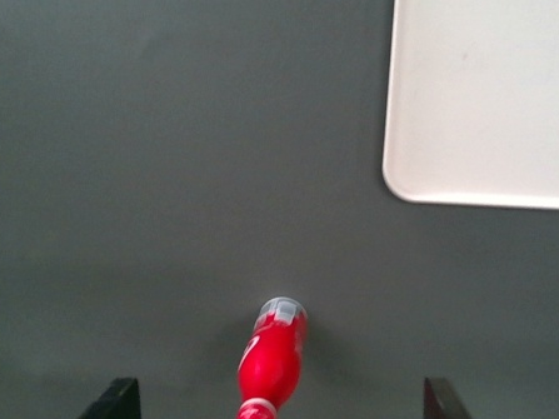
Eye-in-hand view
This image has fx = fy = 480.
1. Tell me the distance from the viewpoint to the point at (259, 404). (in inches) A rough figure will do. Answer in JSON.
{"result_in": 14}
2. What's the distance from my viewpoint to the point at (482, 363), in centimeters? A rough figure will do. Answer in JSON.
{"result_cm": 50}
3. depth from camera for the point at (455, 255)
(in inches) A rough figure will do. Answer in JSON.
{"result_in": 19}
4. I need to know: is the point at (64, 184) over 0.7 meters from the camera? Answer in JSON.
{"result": false}
